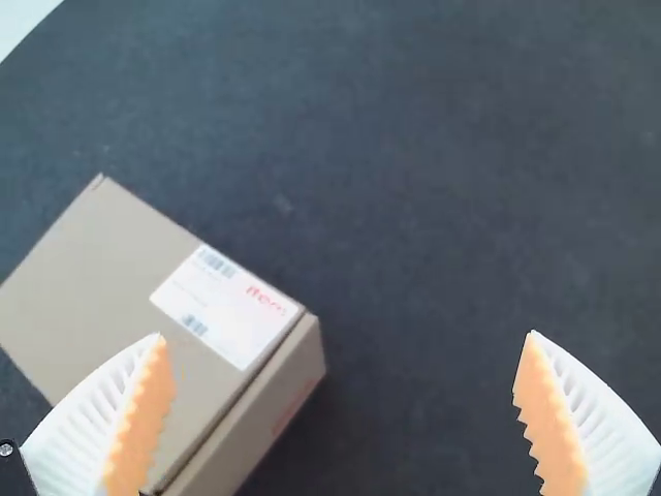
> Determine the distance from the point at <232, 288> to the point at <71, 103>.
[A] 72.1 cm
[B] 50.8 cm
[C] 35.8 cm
[C] 35.8 cm
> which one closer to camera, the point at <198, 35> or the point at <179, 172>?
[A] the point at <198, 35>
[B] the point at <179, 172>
[B] the point at <179, 172>
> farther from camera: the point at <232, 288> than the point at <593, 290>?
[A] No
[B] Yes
[A] No
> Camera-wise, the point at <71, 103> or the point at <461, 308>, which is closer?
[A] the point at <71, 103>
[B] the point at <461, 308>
[B] the point at <461, 308>
